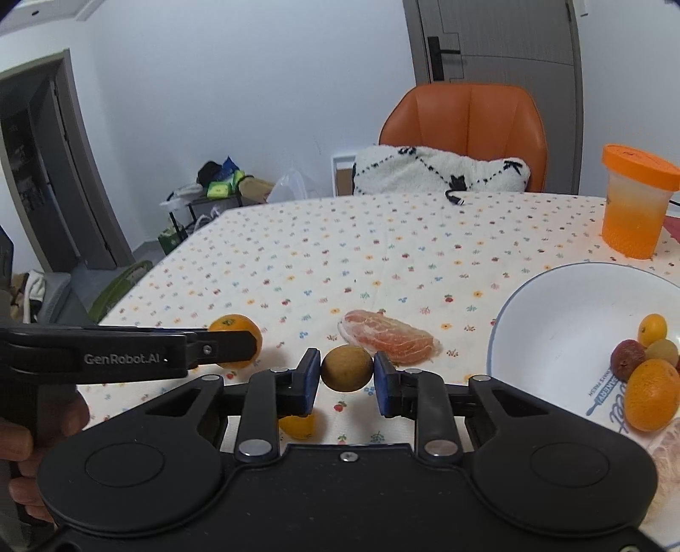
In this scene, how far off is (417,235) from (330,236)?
103 millimetres

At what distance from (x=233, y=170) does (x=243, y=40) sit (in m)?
0.816

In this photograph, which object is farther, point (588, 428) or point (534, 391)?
point (534, 391)

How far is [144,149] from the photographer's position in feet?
6.077

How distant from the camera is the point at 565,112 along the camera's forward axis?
1.175 meters

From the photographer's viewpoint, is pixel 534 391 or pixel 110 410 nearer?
pixel 534 391

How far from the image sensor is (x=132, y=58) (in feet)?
4.654

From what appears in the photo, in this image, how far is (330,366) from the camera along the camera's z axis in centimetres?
12.7

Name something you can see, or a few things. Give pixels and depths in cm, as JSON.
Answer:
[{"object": "white cushion", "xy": [438, 172], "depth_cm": 73.3}, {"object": "small brown-green round fruit", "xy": [347, 367], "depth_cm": 12.5}, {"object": "white bowl", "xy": [553, 306], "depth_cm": 18.4}, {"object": "orange chair", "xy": [463, 123], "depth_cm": 76.8}, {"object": "peeled pink citrus segment", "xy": [389, 338], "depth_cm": 19.9}, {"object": "small yellow fruit", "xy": [300, 426], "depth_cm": 15.8}]

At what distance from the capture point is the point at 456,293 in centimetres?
25.1

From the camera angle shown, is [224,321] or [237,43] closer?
[224,321]

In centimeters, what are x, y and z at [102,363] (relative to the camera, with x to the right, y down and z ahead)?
(-9.6, 3.2, 9.3)

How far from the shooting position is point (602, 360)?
6.20 inches

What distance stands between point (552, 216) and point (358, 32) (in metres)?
1.467

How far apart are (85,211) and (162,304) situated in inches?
108.99

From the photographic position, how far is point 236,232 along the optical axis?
443 millimetres

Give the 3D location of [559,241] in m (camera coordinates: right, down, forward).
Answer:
(0.226, -0.042, 0.285)

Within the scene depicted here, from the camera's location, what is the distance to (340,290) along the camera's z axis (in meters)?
0.283
